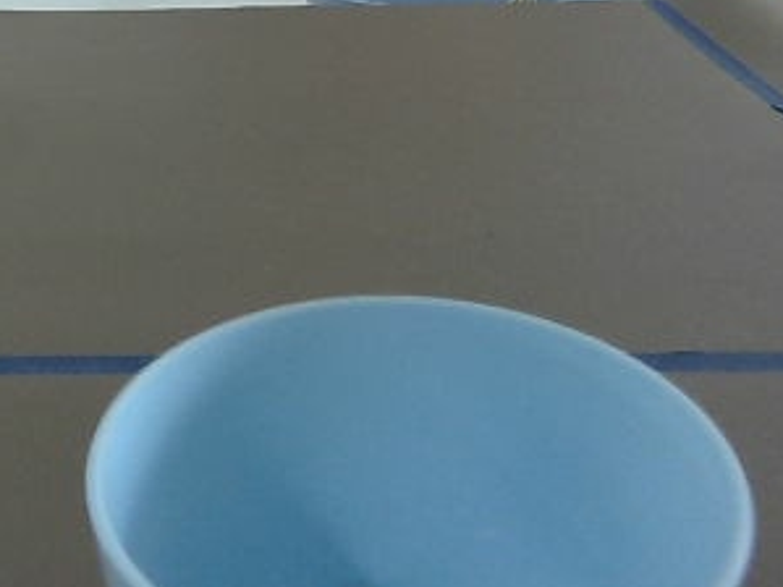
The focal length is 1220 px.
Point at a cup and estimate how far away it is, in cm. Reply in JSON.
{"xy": [417, 535], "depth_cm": 18.0}
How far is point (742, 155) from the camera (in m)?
0.46
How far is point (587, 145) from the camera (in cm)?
47.8
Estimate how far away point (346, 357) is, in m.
0.18
